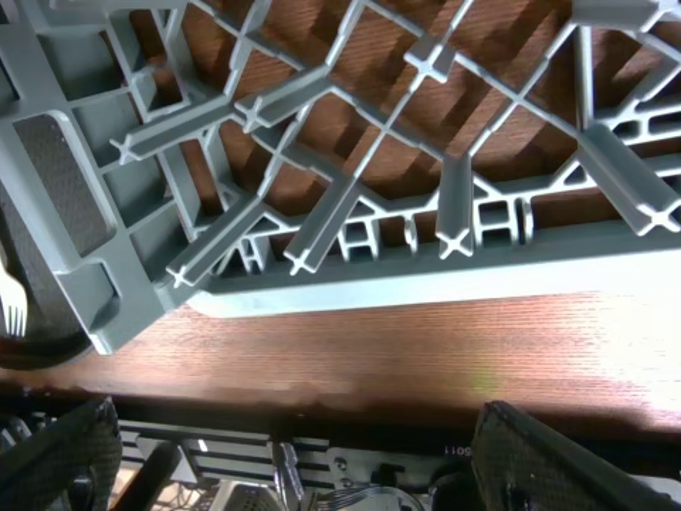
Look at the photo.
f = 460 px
Question: Next: depth of the spot at pixel (230, 342) minus depth of the spot at pixel (195, 158).
Answer: 69 mm

Question: Next: depth of the spot at pixel (396, 155) minus depth of the spot at pixel (446, 244).
Answer: 82 mm

Question: Next: depth of the spot at pixel (483, 267) minus depth of the dishwasher rack at (317, 213).
Answer: 31 mm

Question: From this vantage point, how far off is the spot at pixel (335, 320)?
Answer: 292 mm

Question: Next, the distance between the dishwasher rack at (317, 213) and the spot at pixel (195, 158).
Answer: 105 mm

Question: Judging from the image, how far is the spot at pixel (230, 342) from the spot at pixel (483, 267)?
Answer: 187 mm

Question: The spot at pixel (335, 320) is how far from the spot at pixel (446, 244)?
Answer: 152 mm

